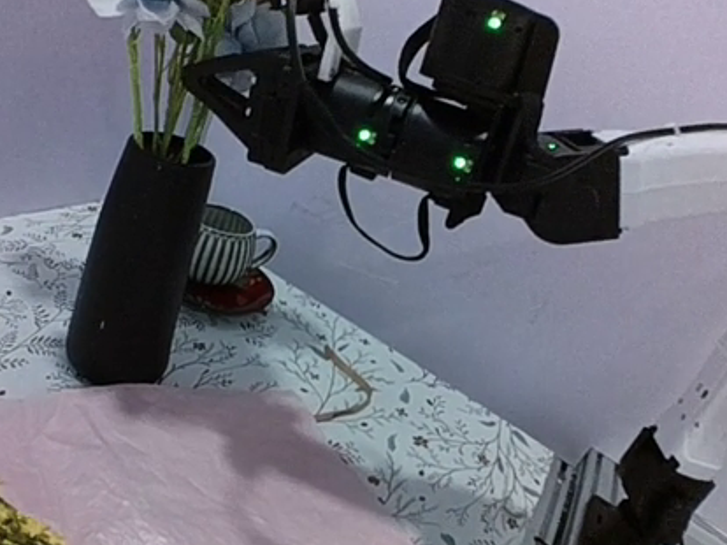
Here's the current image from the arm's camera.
Input: Would panning the wrist camera slightly right bring the black vase nearer the image centre?
Output: no
Input: After a top-bottom mirror of this image, would the black vase sit in the left or right half?
Output: left
Input: Someone sees this photo reflected in a mirror. Which half, left or right, should they look at to find the part of the red saucer seen at (250, 296)?
Output: right
